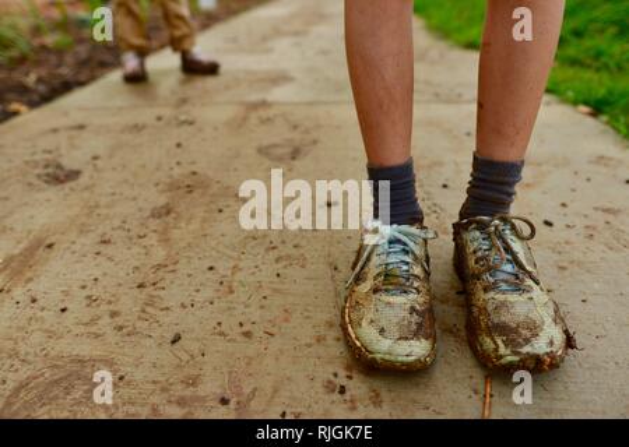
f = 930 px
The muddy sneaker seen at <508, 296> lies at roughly 91.3cm from the camera.
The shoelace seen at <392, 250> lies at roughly 96.1cm from the camera.
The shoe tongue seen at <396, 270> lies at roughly 94.5cm from the camera.
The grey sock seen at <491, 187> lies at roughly 97.2cm from the camera.
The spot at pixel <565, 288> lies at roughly 100.1cm from the camera.
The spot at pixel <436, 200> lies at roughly 120.4cm from the camera.
